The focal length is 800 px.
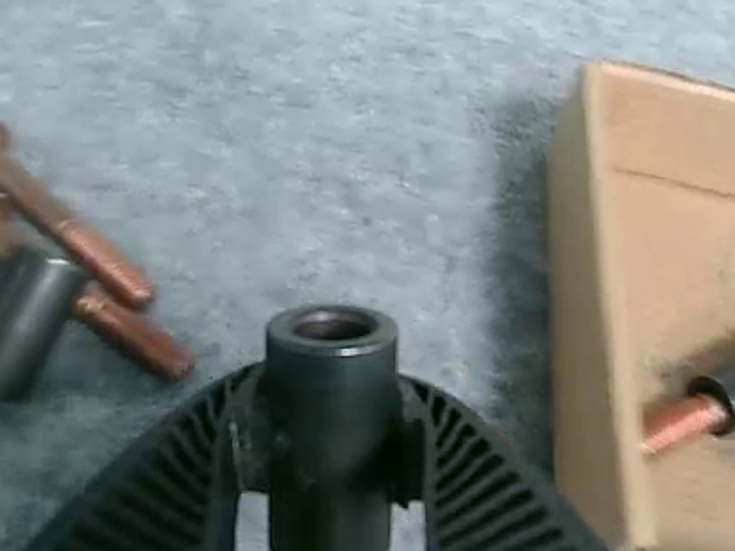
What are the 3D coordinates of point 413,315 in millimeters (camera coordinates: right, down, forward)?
(13, 11, 226)

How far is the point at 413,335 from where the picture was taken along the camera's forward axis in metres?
0.222

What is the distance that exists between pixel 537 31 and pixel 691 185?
0.296 ft

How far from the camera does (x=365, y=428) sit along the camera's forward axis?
11.4cm

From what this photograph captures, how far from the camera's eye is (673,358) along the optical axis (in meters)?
0.234

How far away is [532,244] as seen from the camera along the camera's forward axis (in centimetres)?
25.1

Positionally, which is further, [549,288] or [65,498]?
[549,288]

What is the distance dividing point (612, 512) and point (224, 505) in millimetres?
97

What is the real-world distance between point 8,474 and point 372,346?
0.363 feet

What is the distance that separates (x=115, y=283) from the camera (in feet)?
0.678

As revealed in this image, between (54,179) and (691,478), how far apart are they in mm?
191

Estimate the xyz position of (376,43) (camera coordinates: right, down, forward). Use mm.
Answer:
(3, -86, 294)

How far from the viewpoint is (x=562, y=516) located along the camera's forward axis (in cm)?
9.4

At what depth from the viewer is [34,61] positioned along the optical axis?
253 millimetres

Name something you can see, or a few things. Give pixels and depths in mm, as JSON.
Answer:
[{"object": "sleeve", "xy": [329, 437], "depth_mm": 112}]

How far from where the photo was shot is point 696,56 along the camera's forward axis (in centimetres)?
33.3

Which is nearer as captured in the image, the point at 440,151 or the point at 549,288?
the point at 549,288

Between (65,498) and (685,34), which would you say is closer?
(65,498)
